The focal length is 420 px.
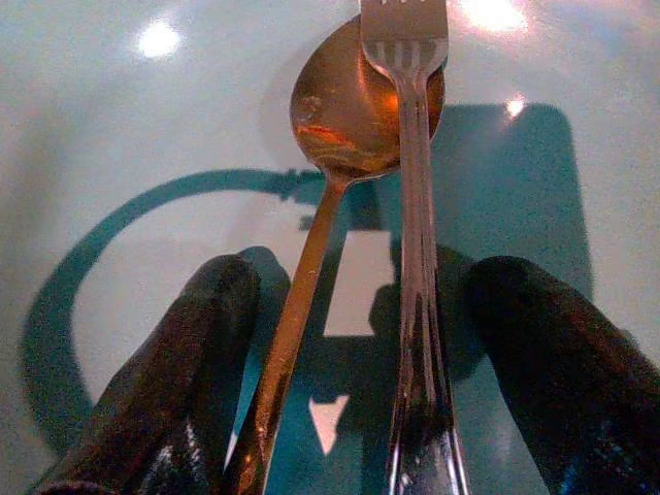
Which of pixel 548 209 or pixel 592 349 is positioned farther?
pixel 548 209

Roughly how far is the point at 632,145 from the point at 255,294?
10.4cm

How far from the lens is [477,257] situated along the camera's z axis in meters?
0.10

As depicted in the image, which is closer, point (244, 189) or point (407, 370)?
point (407, 370)

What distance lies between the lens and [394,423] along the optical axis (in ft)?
0.24

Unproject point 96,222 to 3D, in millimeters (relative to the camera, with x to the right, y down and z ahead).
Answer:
(-61, -5, 109)

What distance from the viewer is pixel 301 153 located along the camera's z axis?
0.379 feet

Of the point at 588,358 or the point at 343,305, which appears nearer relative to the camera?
the point at 588,358

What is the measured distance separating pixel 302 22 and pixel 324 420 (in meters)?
0.11

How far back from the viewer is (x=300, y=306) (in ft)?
0.31

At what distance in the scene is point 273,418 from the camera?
80 mm

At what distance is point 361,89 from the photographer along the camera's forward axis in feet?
0.36

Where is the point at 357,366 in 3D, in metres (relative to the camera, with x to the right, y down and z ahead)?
(0.007, 0.029, 0.099)

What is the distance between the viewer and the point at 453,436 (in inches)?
2.83

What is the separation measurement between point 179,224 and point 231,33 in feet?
0.19

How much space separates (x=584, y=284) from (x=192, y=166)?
0.10m

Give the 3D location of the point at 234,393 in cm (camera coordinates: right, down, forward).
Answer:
(-1.8, 2.9, 8.1)

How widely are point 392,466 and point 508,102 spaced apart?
9.9cm

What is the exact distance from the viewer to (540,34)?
12.1cm

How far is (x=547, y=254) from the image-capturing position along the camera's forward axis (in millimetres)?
104

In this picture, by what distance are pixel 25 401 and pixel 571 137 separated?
0.495 ft
